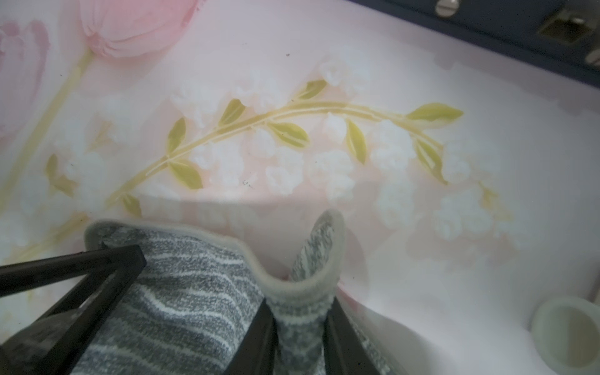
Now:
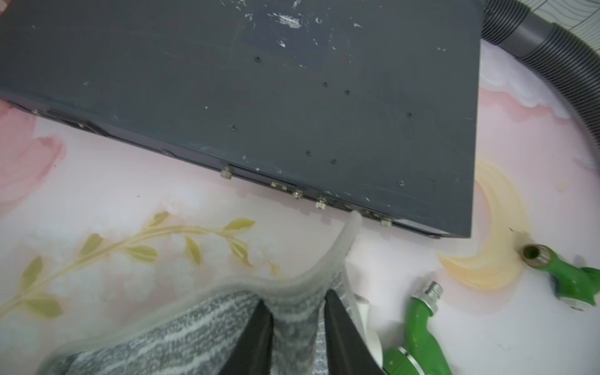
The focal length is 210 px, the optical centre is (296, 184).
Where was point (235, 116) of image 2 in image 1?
out of view
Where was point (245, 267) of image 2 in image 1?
[436, 183]
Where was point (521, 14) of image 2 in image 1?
out of view
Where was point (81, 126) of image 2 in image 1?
out of view
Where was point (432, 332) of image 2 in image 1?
out of view
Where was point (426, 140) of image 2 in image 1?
out of view
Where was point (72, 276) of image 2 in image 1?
[213, 147]
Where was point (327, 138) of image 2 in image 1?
out of view
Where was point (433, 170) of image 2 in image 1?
out of view
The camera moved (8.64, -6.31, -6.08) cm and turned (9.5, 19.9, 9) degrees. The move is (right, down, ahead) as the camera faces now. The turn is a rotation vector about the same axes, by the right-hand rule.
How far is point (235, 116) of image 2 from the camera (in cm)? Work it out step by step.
In image 1: out of view, so can't triangulate
Depth by eye ≈ 18.6 cm
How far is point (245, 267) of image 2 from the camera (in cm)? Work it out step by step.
In image 1: (436, 183)
Lens distortion: small
With the camera's turn undone = (436, 183) rotated by (-9.5, -19.9, -9) degrees = (349, 202)
Shift in x = 349 - 245 = 104 px
Pixels from centre = 349 - 296 = 53 px
Depth = (focal length * move right - pixels from centre * move ahead) / shift = (210 * 8.64 - 53 * (-6.08)) / 104 = (1814.4 - (-322.24)) / 104 = 2136.64 / 104 = 20.5 cm
